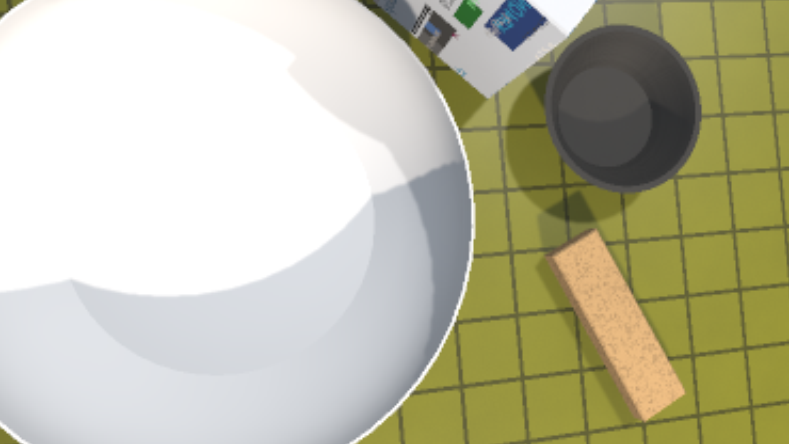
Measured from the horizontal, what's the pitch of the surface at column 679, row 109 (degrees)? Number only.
59

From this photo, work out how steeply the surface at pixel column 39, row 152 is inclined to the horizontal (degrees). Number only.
31

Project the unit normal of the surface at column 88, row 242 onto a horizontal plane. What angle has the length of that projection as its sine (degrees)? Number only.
0

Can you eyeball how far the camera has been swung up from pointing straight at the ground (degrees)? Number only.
9

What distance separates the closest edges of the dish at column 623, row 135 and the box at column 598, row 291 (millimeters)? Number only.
18

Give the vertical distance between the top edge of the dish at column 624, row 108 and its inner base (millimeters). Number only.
16

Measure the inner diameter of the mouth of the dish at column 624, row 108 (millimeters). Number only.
60

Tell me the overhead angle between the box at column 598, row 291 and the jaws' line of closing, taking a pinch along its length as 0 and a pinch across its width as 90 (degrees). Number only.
60

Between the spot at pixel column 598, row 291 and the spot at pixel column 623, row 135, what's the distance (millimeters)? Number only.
65

